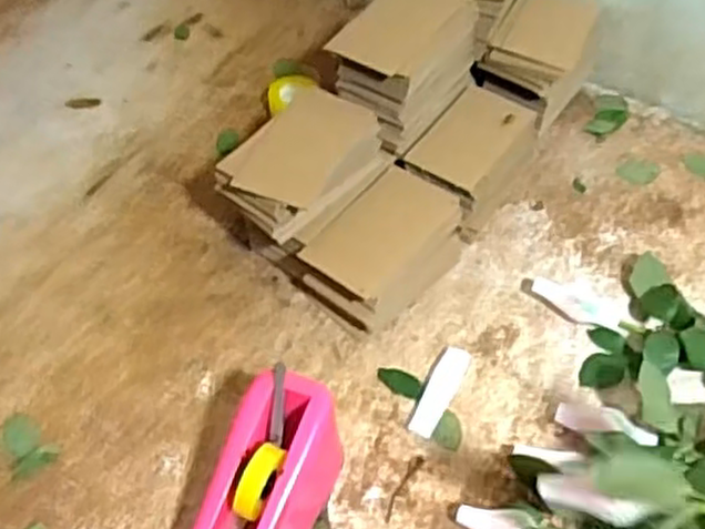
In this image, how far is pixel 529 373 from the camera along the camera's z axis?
2.525 feet

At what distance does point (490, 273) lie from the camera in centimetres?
84.2

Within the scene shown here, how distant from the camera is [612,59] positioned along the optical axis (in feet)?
3.234

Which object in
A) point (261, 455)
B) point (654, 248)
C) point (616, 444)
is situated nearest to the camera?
point (261, 455)

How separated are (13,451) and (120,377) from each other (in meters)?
0.107

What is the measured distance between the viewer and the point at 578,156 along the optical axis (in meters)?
0.945

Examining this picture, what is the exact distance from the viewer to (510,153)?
0.850 m

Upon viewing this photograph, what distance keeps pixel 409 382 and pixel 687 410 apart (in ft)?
0.790

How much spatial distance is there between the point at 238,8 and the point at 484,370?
61.3cm

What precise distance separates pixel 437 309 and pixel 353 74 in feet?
0.794

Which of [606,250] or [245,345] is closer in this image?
[245,345]

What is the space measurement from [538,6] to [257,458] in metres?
0.571

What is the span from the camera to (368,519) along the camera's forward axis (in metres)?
0.682

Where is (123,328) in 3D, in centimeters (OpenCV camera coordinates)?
(-21.8, 6.1, 78.8)

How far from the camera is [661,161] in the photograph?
93.5 centimetres

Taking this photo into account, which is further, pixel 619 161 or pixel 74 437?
pixel 619 161

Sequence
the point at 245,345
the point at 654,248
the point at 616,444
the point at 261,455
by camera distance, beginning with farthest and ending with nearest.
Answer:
the point at 654,248
the point at 245,345
the point at 616,444
the point at 261,455

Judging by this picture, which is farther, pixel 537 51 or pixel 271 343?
pixel 537 51

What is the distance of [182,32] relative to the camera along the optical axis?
1069 millimetres

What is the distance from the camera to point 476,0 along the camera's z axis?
0.839 metres

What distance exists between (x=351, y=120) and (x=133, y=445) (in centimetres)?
35.4

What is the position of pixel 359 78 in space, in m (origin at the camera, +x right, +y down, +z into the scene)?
(0.007, -0.180, 0.797)

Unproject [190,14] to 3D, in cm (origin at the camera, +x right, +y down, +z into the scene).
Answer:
(-21.4, -32.9, 108.6)
